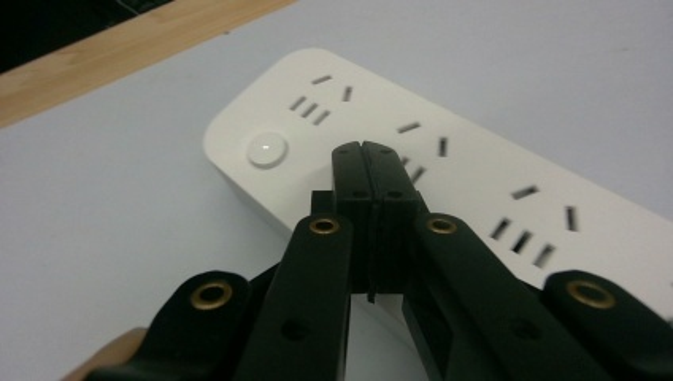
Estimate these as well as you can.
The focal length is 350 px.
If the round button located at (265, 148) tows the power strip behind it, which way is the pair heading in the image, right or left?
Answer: left
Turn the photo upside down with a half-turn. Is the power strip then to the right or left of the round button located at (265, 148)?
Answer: left
